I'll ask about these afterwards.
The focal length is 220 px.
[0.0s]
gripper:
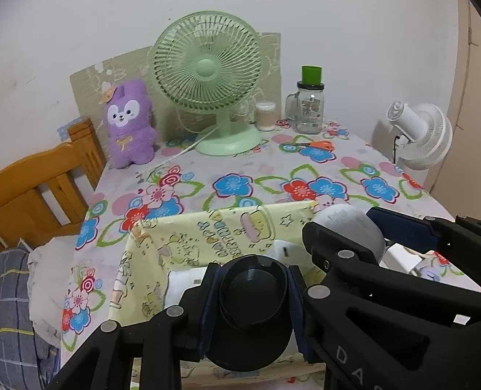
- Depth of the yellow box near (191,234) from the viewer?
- 0.229 metres
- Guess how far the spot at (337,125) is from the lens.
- 0.634 metres
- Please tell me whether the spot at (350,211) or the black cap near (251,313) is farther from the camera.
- the spot at (350,211)
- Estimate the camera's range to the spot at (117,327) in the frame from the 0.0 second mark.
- 0.060 metres
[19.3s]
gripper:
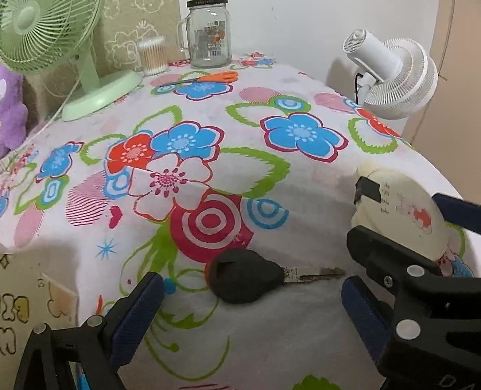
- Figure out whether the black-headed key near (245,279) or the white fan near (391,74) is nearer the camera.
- the black-headed key
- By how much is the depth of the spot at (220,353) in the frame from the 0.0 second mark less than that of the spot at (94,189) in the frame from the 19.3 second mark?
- 0.081 metres
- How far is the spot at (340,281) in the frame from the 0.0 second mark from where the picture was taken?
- 0.071 metres
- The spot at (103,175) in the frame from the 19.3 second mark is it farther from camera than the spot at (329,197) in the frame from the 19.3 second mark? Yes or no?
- yes
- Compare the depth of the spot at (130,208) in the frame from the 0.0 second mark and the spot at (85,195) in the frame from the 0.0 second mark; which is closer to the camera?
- the spot at (130,208) in the frame from the 0.0 second mark
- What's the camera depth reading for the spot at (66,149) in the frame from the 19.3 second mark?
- 0.224 metres
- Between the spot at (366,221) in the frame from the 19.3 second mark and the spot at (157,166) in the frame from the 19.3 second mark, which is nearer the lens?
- the spot at (366,221) in the frame from the 19.3 second mark
